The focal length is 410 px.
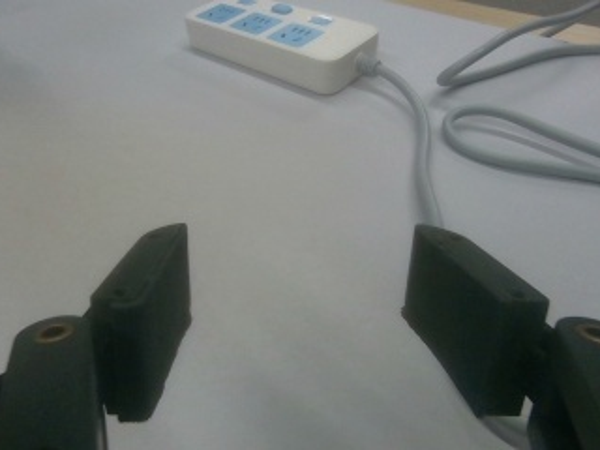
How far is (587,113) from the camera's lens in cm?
29.4

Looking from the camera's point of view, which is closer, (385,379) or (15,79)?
(385,379)

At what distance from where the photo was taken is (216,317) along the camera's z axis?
19.0cm

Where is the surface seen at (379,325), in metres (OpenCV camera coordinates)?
(0.036, 0.045, 0.188)

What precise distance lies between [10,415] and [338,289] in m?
0.163

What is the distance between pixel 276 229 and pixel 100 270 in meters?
0.097

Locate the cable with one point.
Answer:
[524, 167]

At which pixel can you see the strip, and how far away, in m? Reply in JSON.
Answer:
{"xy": [285, 34], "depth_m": 0.321}

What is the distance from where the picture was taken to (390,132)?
0.927 feet

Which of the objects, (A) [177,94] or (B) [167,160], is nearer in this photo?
(B) [167,160]

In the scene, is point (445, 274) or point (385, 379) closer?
point (445, 274)

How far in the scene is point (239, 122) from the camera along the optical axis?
29.4 cm

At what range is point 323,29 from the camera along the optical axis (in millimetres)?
326

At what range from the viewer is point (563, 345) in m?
0.067

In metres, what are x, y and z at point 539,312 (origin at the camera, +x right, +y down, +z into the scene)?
(0.040, 0.015, 0.072)

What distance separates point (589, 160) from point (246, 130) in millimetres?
215

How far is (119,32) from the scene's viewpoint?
1.328 ft

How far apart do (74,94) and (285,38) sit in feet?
0.598

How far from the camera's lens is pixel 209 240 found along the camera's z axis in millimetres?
221
